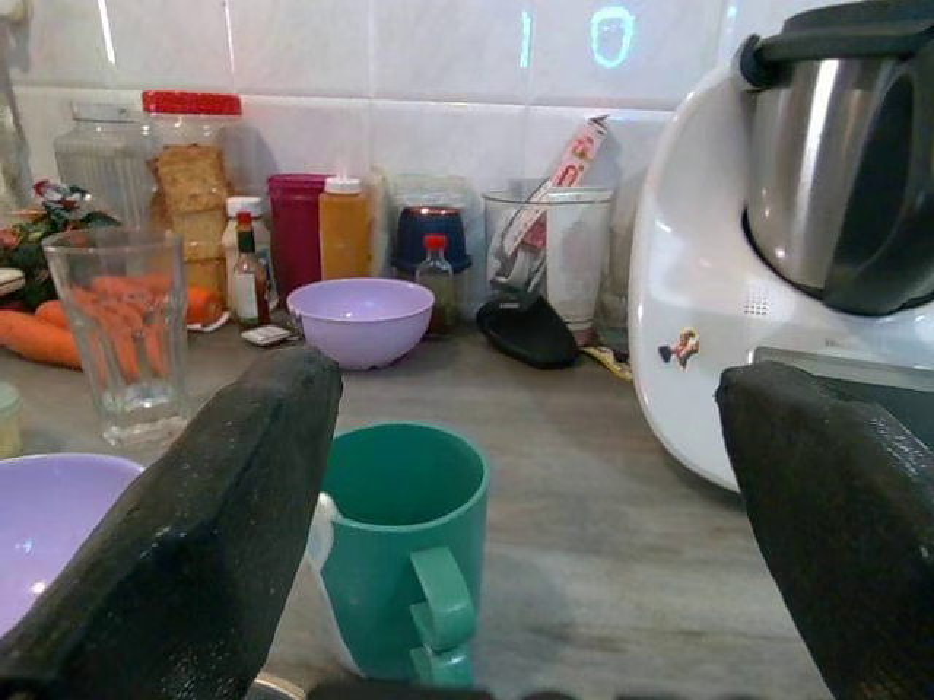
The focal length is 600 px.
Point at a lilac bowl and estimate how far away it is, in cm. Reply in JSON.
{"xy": [365, 321], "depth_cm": 51.0}
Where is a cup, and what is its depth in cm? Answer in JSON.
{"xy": [118, 277], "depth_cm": 37.1}
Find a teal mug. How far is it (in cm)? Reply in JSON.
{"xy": [397, 538], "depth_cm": 21.3}
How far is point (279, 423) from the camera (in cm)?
7.4
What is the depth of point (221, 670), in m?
0.065
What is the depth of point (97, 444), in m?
0.427
